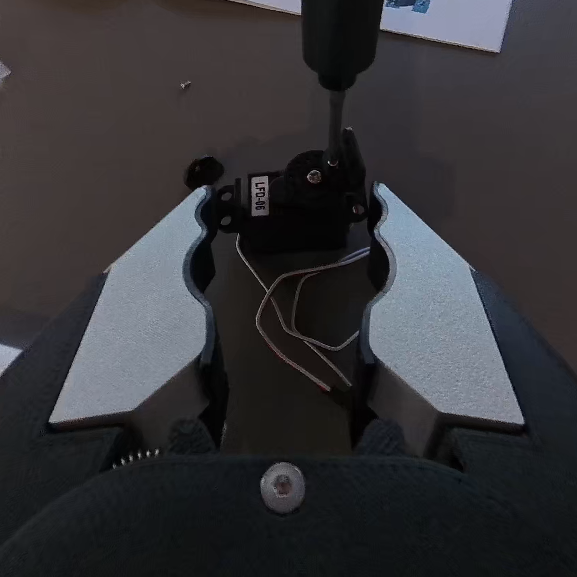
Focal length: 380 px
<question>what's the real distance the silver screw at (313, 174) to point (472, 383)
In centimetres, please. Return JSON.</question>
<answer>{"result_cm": 7.6}</answer>
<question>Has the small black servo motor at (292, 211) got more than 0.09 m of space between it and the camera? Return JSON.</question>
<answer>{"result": true}</answer>
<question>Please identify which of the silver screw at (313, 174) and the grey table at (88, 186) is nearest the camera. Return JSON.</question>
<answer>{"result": "silver screw"}</answer>
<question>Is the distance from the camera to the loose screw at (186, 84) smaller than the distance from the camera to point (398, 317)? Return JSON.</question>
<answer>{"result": false}</answer>
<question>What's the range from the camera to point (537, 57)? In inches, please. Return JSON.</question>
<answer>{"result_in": 6.7}</answer>
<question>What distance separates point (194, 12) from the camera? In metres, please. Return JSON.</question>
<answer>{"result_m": 0.199}</answer>
